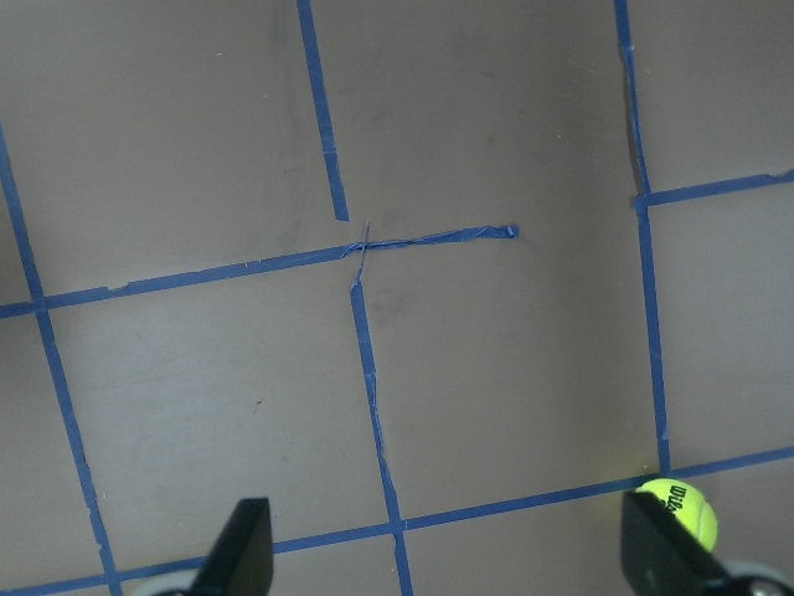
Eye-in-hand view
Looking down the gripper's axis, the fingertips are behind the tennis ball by 28.0 cm.
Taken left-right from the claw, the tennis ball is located 20.5 cm to the right.
